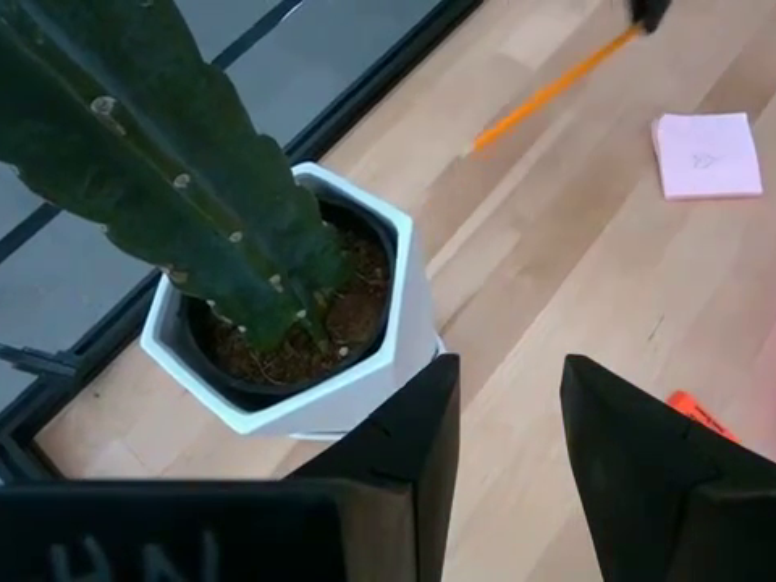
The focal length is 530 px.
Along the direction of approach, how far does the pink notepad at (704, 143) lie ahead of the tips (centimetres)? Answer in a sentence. Along the tool axis, the pink notepad at (704, 143) sits beyond the tool tip by 35.3 centimetres.
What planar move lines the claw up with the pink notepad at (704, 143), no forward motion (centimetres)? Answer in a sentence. The sideways and vertical offset from the gripper's axis to the pink notepad at (704, 143) is 18.9 centimetres to the right and 2.8 centimetres up.
